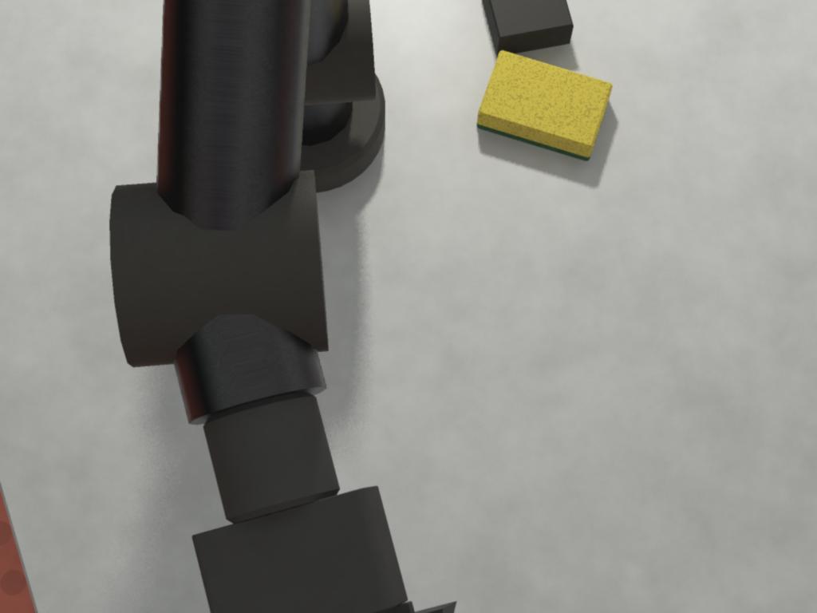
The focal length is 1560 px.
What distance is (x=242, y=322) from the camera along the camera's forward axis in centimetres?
73.1

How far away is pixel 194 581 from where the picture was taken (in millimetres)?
1078

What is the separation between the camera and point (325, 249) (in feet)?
3.822

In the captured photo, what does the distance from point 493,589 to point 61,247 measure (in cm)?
40.6

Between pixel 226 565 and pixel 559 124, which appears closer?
pixel 226 565

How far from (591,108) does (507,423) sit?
25.1 cm

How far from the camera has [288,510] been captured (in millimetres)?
735

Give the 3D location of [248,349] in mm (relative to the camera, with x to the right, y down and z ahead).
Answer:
(-75, 20, 730)

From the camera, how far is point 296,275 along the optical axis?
2.385 ft

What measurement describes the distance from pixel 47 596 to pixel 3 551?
2.274ft

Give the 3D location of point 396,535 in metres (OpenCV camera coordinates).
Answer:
(-0.009, 0.160, 1.091)

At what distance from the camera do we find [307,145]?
1156 mm

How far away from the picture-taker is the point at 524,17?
3.943 feet

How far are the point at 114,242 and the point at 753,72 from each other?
660 mm

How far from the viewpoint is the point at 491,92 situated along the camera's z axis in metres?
1.185

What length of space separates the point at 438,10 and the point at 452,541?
425 mm

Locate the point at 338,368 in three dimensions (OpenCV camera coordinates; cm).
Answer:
(-5.1, 4.5, 113.3)

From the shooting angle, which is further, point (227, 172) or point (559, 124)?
point (559, 124)

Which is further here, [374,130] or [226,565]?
[374,130]

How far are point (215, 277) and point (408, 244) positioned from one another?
0.452 meters

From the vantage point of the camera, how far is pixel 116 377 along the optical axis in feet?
3.701
